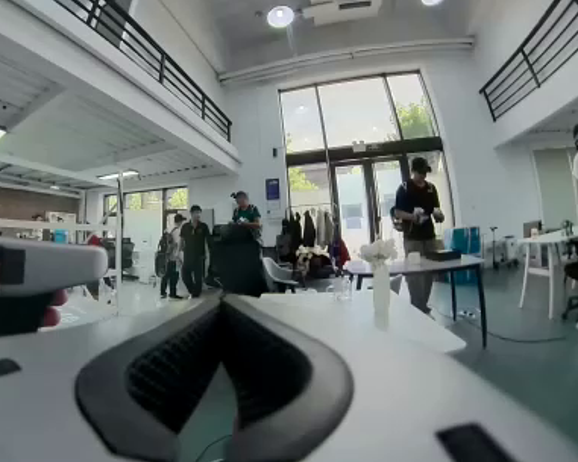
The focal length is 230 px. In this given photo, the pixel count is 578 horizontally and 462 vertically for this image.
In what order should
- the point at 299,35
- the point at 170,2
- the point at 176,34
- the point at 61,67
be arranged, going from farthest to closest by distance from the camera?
the point at 299,35, the point at 176,34, the point at 170,2, the point at 61,67

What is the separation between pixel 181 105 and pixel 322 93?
3.600 m

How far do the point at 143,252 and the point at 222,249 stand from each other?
14.759ft

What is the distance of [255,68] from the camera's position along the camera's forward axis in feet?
13.633

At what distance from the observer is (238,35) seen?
3903mm

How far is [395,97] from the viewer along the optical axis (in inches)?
178.32

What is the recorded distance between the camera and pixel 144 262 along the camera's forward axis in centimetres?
486.2

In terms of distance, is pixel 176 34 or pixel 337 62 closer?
pixel 176 34

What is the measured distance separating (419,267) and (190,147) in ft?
9.379

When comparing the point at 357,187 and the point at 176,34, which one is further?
the point at 357,187

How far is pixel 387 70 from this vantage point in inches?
173.37

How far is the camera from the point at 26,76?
35.05 inches

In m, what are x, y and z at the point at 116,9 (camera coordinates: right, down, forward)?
(-1.746, -2.434, 1.295)

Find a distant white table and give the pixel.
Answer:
(437, 267)

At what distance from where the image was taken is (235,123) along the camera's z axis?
470.9 centimetres

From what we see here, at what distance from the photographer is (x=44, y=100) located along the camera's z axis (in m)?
1.127

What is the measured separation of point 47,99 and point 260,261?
2.588 m

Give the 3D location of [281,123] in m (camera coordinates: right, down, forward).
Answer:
(-0.080, -2.290, 4.636)
